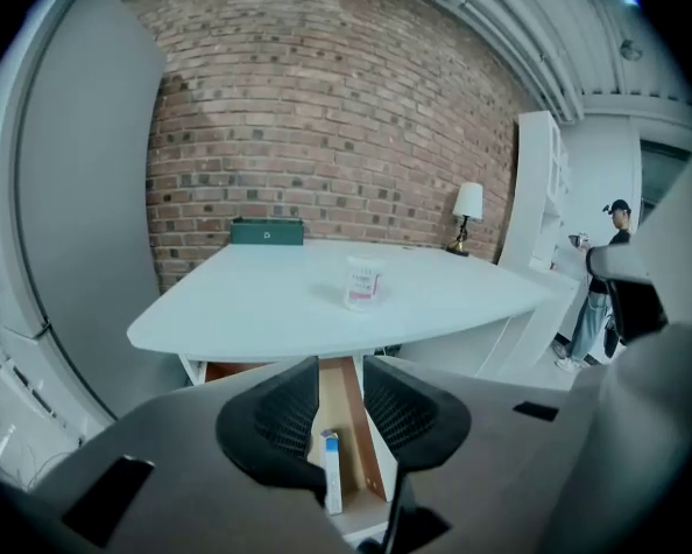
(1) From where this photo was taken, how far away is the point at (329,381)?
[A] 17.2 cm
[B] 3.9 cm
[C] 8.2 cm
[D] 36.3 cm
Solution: D
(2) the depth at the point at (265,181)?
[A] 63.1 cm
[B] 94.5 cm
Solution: A
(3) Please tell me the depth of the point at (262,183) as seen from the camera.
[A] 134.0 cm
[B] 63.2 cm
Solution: B
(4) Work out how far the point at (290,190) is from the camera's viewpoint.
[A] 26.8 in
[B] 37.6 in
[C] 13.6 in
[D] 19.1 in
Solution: A
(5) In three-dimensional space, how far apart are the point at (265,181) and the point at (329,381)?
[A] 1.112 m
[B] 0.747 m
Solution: B
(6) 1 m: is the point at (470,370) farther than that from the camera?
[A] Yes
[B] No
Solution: B
